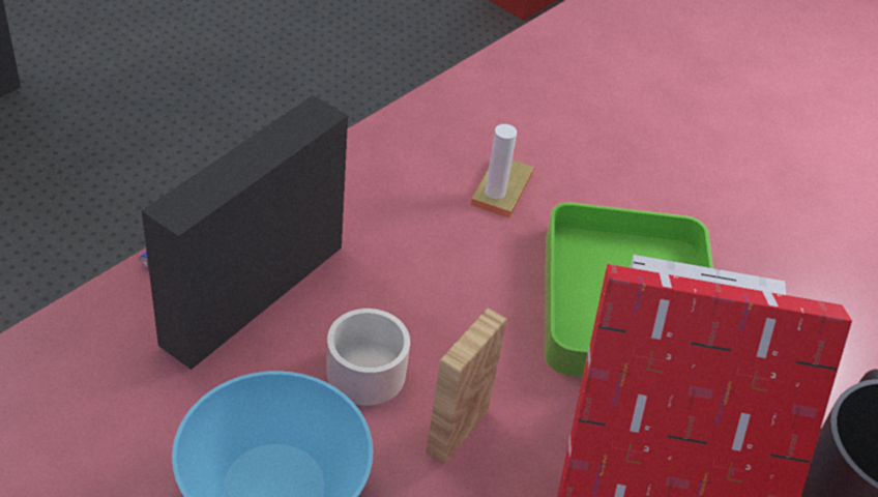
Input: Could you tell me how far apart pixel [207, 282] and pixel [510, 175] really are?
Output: About 12 inches
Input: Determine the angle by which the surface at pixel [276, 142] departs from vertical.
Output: About 90°
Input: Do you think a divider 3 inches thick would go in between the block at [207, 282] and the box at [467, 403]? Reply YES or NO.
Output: YES
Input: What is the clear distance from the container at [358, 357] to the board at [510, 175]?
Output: About 7 inches
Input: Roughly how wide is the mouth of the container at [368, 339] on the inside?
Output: About 2 inches
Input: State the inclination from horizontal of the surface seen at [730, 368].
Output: About 64°
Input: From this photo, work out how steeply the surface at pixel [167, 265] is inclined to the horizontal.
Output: About 90°
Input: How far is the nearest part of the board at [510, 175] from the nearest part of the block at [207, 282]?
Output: About 5 inches
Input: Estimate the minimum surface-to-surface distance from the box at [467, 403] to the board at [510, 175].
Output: About 8 inches
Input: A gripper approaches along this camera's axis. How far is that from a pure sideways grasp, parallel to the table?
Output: About 46°
